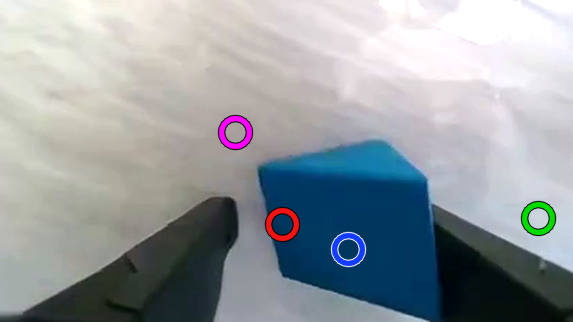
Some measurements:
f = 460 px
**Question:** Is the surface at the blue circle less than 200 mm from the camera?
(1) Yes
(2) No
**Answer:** 1

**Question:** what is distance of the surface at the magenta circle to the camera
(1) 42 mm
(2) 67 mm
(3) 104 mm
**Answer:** 3

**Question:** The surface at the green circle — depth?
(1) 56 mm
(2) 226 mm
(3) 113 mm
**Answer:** 3

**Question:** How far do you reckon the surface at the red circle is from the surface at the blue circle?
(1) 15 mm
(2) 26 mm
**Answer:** 1

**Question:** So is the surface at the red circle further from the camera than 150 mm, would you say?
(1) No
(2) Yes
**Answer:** 1

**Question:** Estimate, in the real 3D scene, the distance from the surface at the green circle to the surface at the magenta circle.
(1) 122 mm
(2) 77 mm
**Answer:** 2

